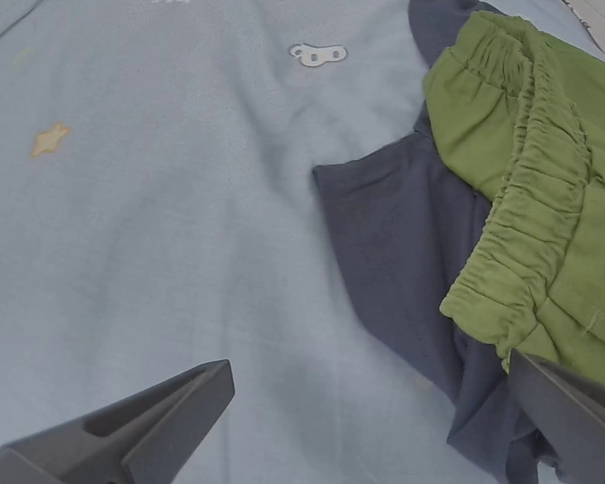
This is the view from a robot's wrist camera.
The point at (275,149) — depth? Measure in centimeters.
18.2 centimeters
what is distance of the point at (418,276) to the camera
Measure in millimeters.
133 millimeters
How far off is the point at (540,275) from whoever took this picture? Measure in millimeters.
81 millimeters
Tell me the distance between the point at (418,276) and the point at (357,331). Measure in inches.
1.5 inches
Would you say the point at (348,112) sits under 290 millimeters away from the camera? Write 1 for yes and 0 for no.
1
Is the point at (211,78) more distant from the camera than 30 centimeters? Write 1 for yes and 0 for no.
0
